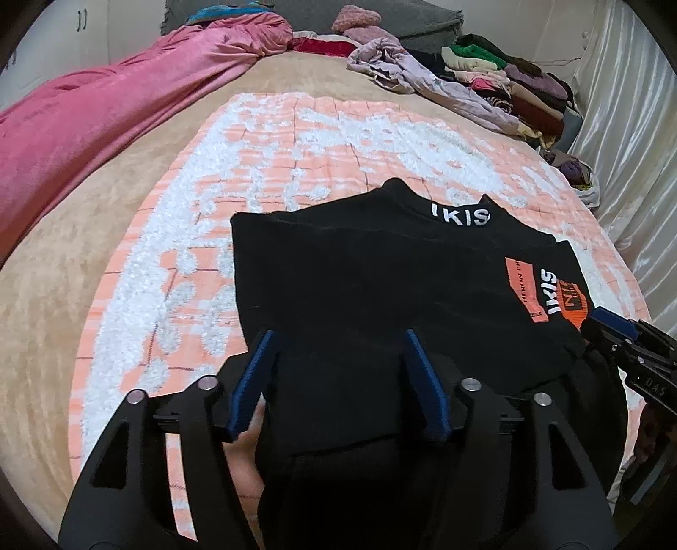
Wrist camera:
pixel of the orange-and-white blanket: 271,178
distance between point 359,413 and point 136,378: 139 millimeters
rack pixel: Not visible
